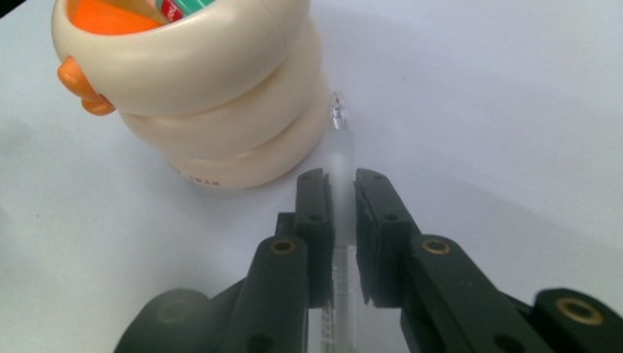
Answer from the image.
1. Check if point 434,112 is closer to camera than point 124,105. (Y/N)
N.
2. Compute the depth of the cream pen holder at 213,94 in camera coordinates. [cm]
The cream pen holder at 213,94 appears at a camera distance of 11.2 cm.
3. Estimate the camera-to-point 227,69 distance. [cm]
The camera is separated from point 227,69 by 10.6 cm.
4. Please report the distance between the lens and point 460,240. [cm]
From the lens, point 460,240 is about 14.8 cm away.
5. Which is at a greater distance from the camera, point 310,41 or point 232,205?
Between point 310,41 and point 232,205, the object deeper in the scene is point 232,205.
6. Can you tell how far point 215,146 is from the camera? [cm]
The distance from the camera to point 215,146 is 13.6 cm.
